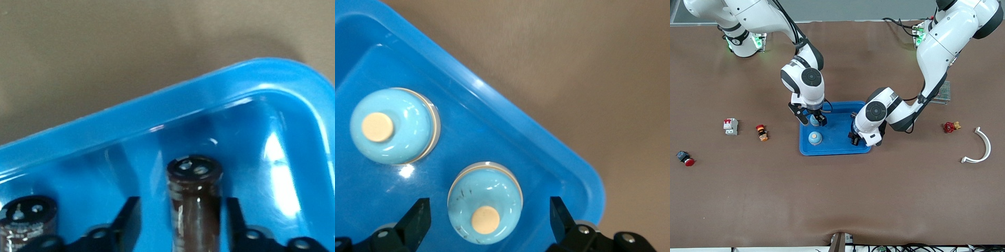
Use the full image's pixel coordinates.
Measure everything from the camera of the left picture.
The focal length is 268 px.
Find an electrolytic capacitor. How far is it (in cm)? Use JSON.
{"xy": [193, 217], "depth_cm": 13.4}
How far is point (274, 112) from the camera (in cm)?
14.2
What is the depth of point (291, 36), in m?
0.134
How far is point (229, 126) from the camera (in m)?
0.147
